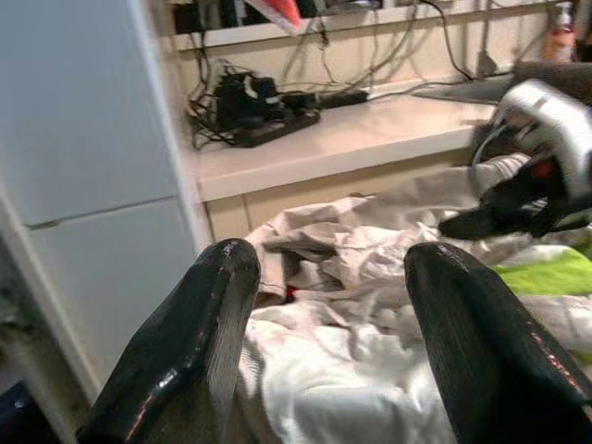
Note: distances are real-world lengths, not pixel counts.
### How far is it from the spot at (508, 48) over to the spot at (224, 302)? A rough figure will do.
~126 cm

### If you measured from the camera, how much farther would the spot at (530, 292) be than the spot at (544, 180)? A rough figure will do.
~5 cm

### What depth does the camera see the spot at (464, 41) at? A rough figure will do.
~101 cm

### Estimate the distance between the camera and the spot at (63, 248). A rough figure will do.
~30 cm

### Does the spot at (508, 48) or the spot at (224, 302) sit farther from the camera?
The spot at (508, 48)

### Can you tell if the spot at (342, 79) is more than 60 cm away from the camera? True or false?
True

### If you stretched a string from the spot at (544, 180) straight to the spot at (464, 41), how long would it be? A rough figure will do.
~94 cm

